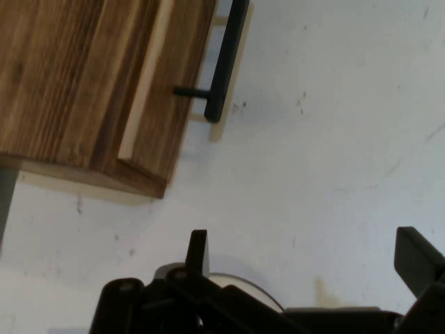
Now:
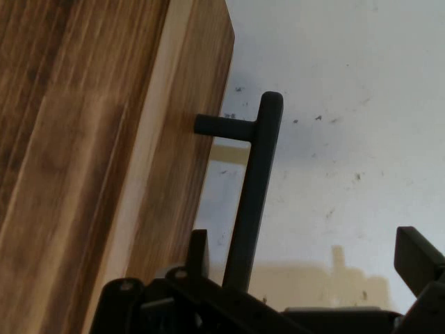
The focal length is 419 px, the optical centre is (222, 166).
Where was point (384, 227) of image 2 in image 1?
[319, 56]
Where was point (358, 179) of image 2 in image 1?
[305, 30]
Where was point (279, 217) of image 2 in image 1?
[255, 56]
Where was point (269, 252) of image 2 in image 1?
[248, 77]
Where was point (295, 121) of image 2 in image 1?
out of view
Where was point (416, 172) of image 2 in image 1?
[340, 23]
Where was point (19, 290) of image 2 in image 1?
[109, 45]
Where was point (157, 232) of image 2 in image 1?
[179, 38]
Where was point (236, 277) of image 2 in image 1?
[223, 64]
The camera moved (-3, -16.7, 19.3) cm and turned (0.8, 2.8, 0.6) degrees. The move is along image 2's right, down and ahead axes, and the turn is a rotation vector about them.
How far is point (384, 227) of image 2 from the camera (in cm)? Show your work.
In image 1: (319, 56)
Lens distortion: small
Without the rotation = (319, 56) rotated by (-0.8, -2.8, -0.6) degrees = (296, 62)
Disparity in y = 62 - 227 = -165 px
Pixels from centre = 62 - 166 = -104 px
Depth = (focal length * move down - pixels from centre * move ahead) / disparity = (419 * (-16.7) - (-104) * 19.3) / (-165) = (-6997.3 - (-2007.2)) / (-165) = -4990.1 / (-165) = 30.2 cm
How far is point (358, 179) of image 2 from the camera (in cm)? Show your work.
In image 1: (305, 30)
Lens distortion: small
Without the rotation = (305, 30) rotated by (-0.8, -2.8, -0.6) degrees = (282, 37)
Disparity in y = 37 - 179 = -142 px
Pixels from centre = 37 - 166 = -129 px
Depth = (focal length * move down - pixels from centre * move ahead) / disparity = (419 * (-16.7) - (-129) * 19.3) / (-142) = (-6997.3 - (-2489.7)) / (-142) = -4507.6 / (-142) = 31.7 cm
